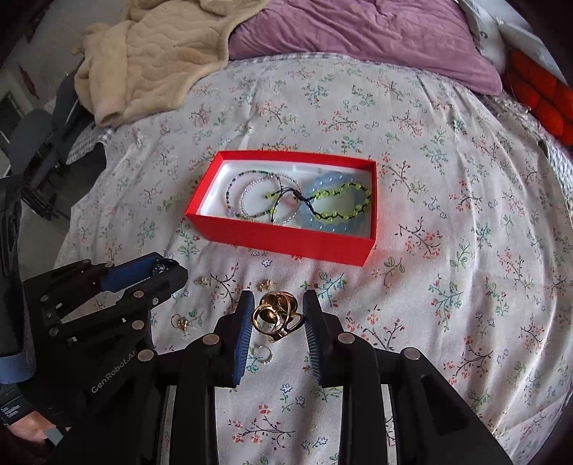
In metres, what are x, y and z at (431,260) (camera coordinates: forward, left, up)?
(0.187, -0.154, -0.019)

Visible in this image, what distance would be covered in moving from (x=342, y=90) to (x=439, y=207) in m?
0.249

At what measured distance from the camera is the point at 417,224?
0.214 m

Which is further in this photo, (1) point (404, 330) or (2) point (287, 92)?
(2) point (287, 92)

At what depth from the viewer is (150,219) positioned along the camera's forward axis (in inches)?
11.15

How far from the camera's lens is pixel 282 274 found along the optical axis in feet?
0.715

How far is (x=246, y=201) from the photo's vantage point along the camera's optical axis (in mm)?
226

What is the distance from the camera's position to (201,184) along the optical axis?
8.72 inches

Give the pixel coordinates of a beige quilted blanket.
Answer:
(153, 53)

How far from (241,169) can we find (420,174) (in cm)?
22.8

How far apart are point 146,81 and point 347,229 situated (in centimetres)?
73.6

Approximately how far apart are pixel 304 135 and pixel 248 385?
32.6cm

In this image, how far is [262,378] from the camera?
176mm

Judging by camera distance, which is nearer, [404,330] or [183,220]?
[404,330]

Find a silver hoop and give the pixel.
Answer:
(264, 353)

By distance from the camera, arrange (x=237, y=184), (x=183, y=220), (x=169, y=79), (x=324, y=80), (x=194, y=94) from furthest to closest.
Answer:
(x=169, y=79)
(x=194, y=94)
(x=324, y=80)
(x=183, y=220)
(x=237, y=184)

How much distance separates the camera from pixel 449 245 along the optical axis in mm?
189

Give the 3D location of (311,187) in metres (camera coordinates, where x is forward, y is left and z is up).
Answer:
(0.212, -0.030, 0.054)

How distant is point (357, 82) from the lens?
29.9cm

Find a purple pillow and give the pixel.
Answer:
(358,36)
